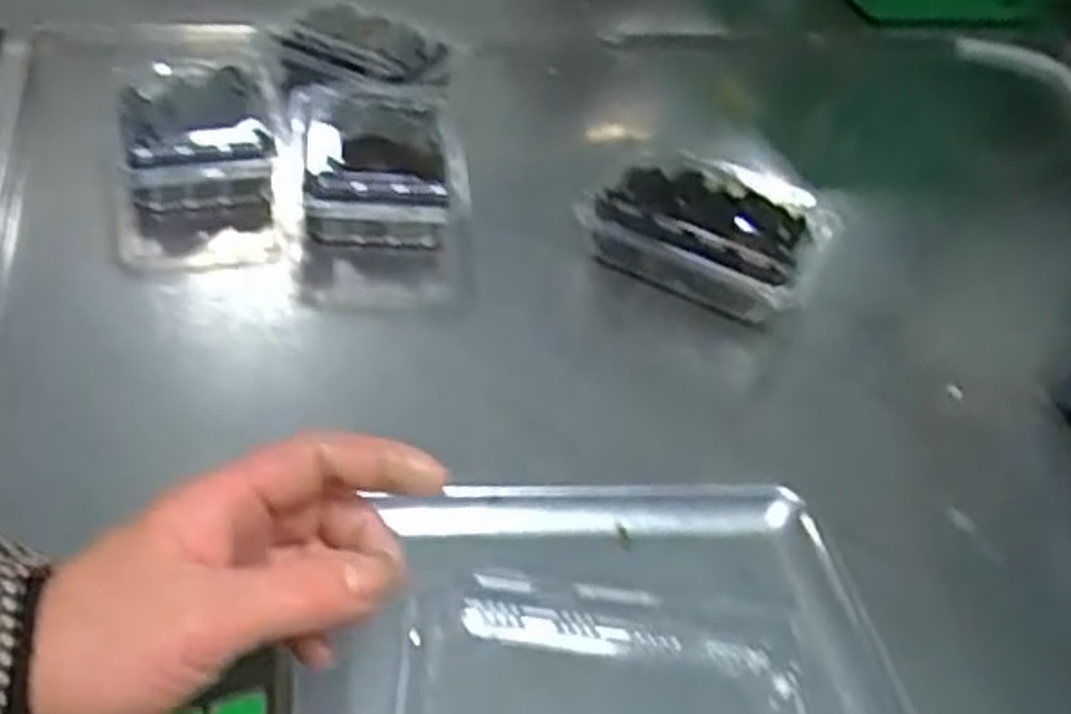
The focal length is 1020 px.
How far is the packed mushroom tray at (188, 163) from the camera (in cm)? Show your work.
Edges: (198, 58), (198, 270)
True span ≈ 18.3 cm
Apparent span = 270 - 58 = 212 px
Distance = focal length * true span / apparent span = 1020 * 18.3 / 212 = 88.0 cm
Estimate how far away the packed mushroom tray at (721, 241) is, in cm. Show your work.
Edges: (591, 193), (804, 283)
True span ≈ 18.2 cm
Apparent span = sqrt((804 - 591)^2 + (283 - 193)^2) = 231 px
Distance = focal length * true span / apparent span = 1020 * 18.2 / 231 = 80.4 cm
